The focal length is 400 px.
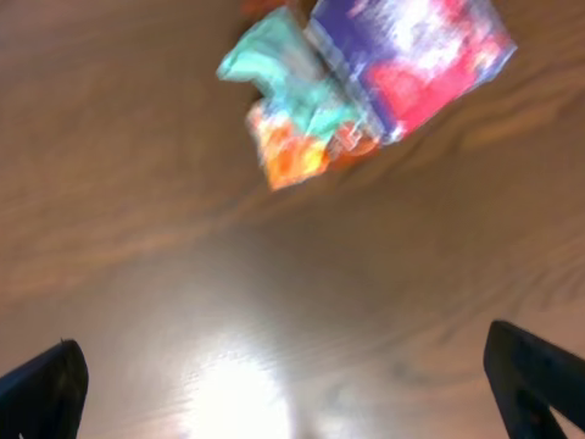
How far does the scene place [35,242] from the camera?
36.8cm

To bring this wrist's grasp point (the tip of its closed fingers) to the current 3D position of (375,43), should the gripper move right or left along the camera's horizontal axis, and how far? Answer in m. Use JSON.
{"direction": "right", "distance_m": 0.072}

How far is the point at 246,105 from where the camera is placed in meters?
0.37

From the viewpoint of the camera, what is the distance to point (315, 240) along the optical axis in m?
0.39

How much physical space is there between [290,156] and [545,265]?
279 mm

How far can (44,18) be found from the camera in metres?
0.35

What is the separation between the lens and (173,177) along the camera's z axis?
373 millimetres

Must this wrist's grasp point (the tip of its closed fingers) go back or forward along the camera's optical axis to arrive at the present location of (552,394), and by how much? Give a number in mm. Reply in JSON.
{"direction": "back", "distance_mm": 21}

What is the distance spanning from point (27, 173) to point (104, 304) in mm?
145

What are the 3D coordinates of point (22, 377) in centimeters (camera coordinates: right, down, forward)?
(-5.0, 2.9, 7.1)

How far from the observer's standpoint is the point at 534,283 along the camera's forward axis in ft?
1.33

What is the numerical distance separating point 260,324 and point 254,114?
202 mm

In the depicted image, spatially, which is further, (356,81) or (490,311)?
(490,311)

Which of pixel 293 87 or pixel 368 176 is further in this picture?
pixel 368 176

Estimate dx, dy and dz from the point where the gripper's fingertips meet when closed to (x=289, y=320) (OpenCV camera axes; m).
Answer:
(0.001, 0.065, 0.297)

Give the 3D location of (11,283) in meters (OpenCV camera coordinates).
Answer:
(-0.274, 0.062, 0.370)

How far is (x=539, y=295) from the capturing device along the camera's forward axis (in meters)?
0.41

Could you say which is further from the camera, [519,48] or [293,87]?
[519,48]

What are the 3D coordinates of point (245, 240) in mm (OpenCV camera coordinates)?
(-46, 21, 383)

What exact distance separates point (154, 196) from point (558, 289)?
412mm

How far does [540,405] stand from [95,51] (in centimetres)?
41.2

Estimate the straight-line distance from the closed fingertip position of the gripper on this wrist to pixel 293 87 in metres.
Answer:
0.26

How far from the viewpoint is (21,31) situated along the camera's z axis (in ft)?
1.16

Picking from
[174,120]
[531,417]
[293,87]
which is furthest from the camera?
[174,120]

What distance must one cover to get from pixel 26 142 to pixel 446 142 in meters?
0.40

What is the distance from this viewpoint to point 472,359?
40.7cm

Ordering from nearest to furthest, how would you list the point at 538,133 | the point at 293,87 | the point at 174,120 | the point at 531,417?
the point at 531,417 → the point at 293,87 → the point at 174,120 → the point at 538,133
